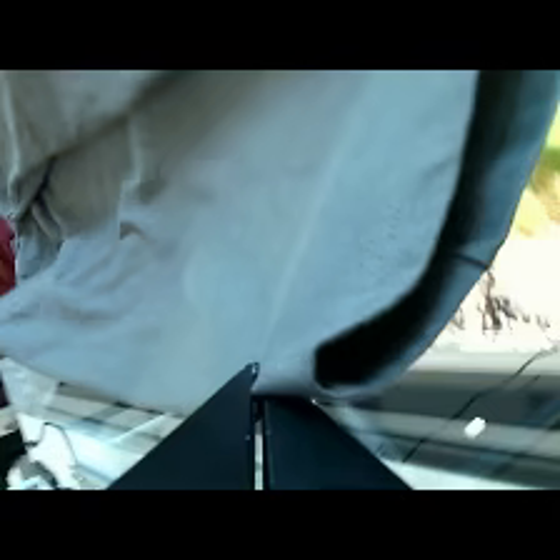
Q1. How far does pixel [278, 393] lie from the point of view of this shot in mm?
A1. 140

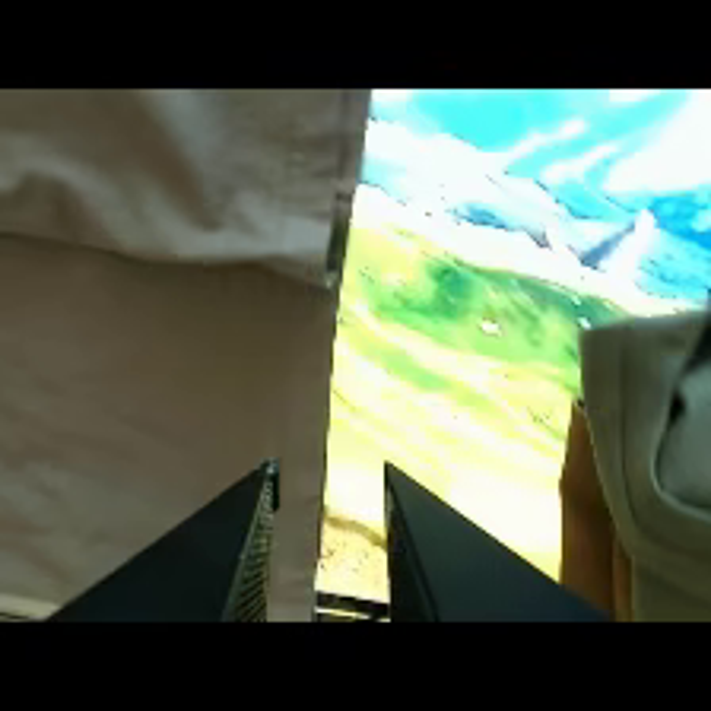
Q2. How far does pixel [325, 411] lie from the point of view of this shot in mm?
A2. 365

